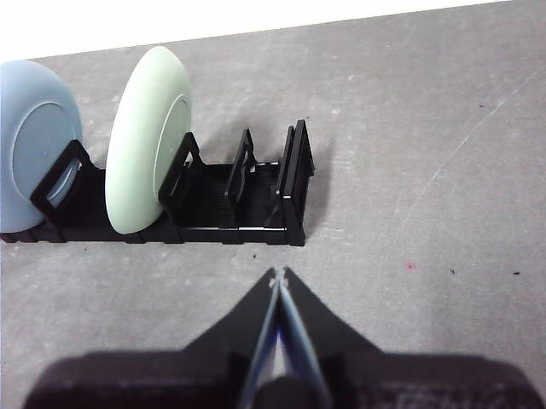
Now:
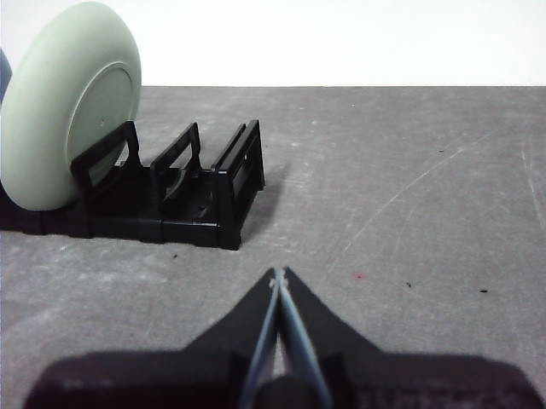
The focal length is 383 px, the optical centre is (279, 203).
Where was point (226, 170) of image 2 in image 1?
[290, 194]
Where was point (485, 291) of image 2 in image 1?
[518, 273]
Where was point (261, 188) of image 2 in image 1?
[312, 174]
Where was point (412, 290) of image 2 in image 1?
[455, 277]
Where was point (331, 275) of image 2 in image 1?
[386, 266]
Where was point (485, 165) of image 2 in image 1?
[525, 122]
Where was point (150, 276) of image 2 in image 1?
[240, 278]
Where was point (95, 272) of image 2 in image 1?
[197, 277]
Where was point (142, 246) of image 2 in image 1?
[225, 248]
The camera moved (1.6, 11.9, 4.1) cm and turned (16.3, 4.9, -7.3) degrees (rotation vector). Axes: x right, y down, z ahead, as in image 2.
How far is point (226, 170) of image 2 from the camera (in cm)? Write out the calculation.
Same point in image 1: (290, 194)
Lens distortion: small
Without the rotation = (290, 194) rotated by (-16.3, -4.9, 7.3) degrees = (251, 305)
Disparity in y = 305 - 170 = 135 px
Pixels from centre = 305 - 203 = 102 px
Depth = (focal length * move down - pixels from centre * move ahead) / disparity = (383 * 11.9 - 102 * 4.1) / 135 = (4557.7 - 418.2) / 135 = 4139.5 / 135 = 30.7 cm
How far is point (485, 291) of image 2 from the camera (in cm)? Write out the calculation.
Same point in image 1: (518, 273)
Lens distortion: small
Without the rotation = (518, 273) rotated by (-16.3, -4.9, 7.3) degrees = (479, 419)
Disparity in y = 419 - 291 = 128 px
Pixels from centre = 419 - 203 = 216 px
Depth = (focal length * move down - pixels from centre * move ahead) / disparity = (383 * 11.9 - 216 * 4.1) / 128 = (4557.7 - 885.6) / 128 = 3672.1 / 128 = 28.7 cm
